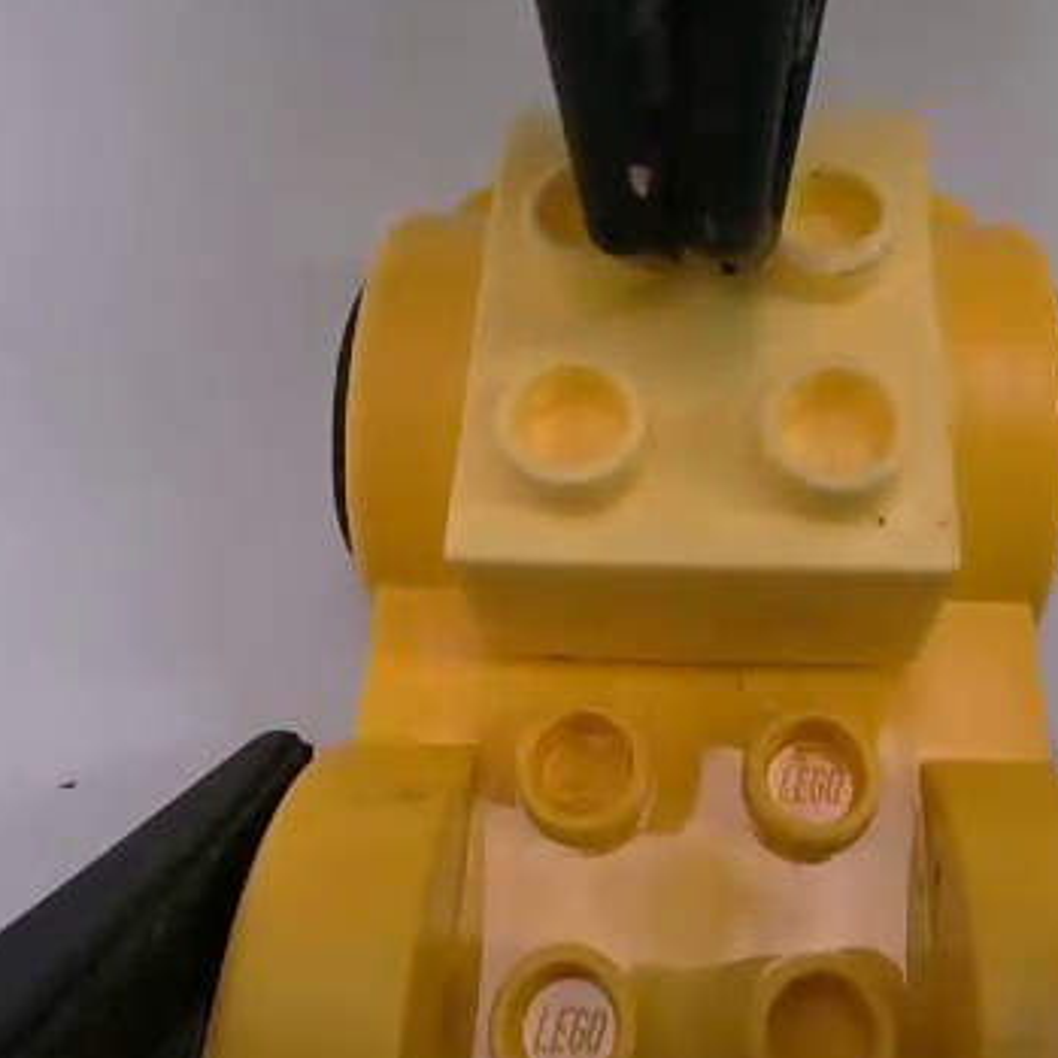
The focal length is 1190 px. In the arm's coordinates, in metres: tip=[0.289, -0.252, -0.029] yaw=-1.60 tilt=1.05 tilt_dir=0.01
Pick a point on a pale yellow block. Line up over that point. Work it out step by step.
Pale yellow block: pixel (707, 565)
Spot straight below the gripper: (692, 792)
Error right in the picture: about 0.003 m
Error up in the picture: about 0.006 m
Picture right, in the arm's axes = (cos(yaw), sin(yaw)) = (cos(-1.60), sin(-1.60)) = (-0.029, -1.000)
Picture up, in the arm's axes = (-sin(yaw), cos(yaw)) = (1.000, -0.029)
Move = error right * picture right + error up * picture up = 0.003 * (-0.029, -1.000) + 0.006 * (1.000, -0.029) = (0.006, -0.003) m
Target = tip + move = (0.289, -0.252) + (0.006, -0.003) = (0.295, -0.255) m
Length of the move = sqrt(0.006^2 + (-0.003)^2) = 0.007 m
Lined up to begin with (within 0.02 m)? 0.007 < 0.02, so yes
